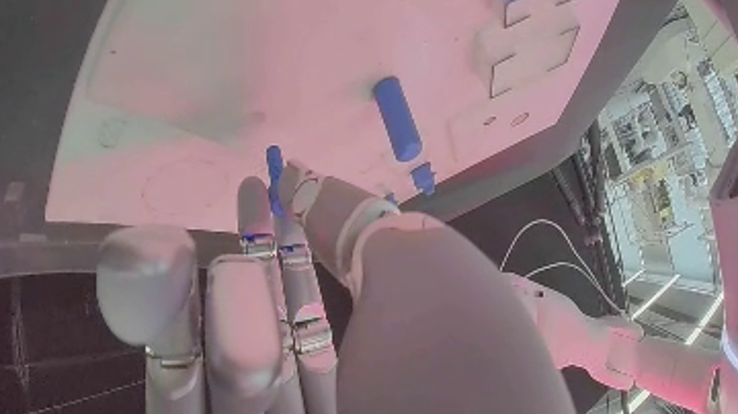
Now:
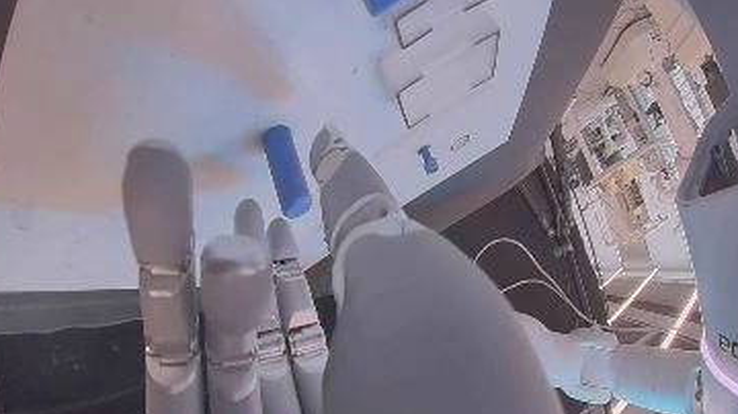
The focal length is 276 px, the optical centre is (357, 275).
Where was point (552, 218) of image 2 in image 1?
[584, 206]
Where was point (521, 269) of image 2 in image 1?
[558, 251]
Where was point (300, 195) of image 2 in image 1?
[411, 142]
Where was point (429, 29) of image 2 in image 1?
[528, 15]
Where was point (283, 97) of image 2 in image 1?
[400, 51]
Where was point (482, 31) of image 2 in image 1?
[567, 24]
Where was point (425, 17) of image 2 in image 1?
[528, 5]
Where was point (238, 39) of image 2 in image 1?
out of view
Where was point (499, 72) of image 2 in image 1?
[570, 61]
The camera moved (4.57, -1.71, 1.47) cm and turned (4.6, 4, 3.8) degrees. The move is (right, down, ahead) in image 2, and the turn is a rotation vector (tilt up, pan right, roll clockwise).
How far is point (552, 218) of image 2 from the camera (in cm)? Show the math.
Same point in image 1: (584, 206)
Lens distortion: too large to triangulate
Depth by eye: about 67.3 cm
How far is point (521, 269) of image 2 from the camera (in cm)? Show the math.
Same point in image 1: (558, 251)
Lens distortion: too large to triangulate
Depth by eye: about 69.1 cm
